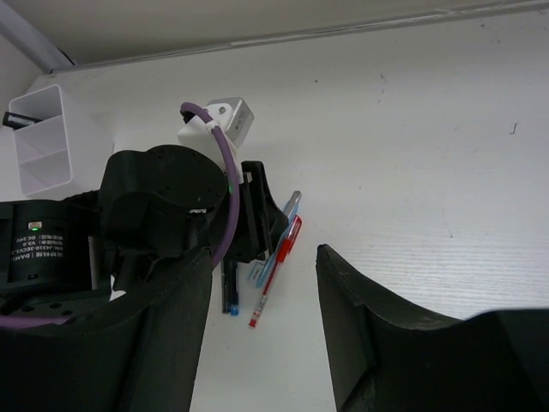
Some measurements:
the red pen near <288, 242> offset from fingertips along pointing direction: 16.2 centimeters.
sideways offset of the red pen near <288, 242> from fingertips: Right 2.2 centimeters.
